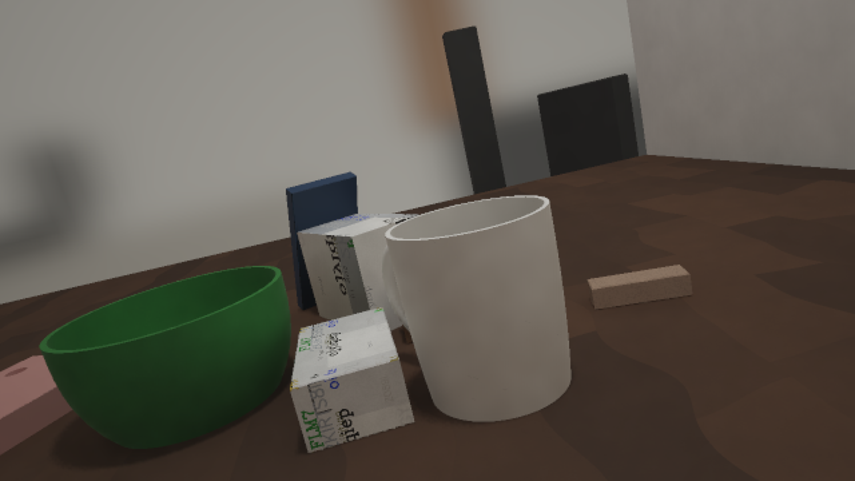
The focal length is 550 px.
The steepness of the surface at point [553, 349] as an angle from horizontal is 86°.
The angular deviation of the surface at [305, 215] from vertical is 23°.
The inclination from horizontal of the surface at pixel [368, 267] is 89°.
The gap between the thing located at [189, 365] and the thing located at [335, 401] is 0.9 cm.
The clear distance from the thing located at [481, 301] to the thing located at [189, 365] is 6.3 cm.
